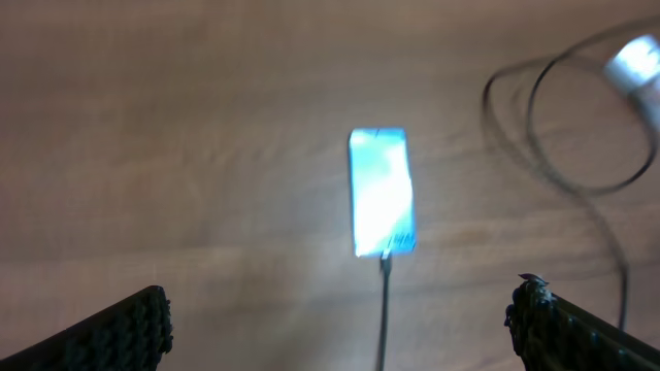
What's the camera depth reading for the spot at <560, 155>? -> 46.1 cm.
More than 70 cm between the camera and the spot at <581, 287>? Reply YES or NO. -> NO.
Find the depth of the spot at <240, 113>. -> 45.0 cm.
What depth does the camera see the spot at <319, 96> at? -> 46.2 cm.
Would you say the spot at <393, 355> lies more than 80 cm from where the camera is? Reply YES or NO. -> NO.
How far into the scene is the spot at <493, 350>, counting from the camera? -> 39.6 cm.
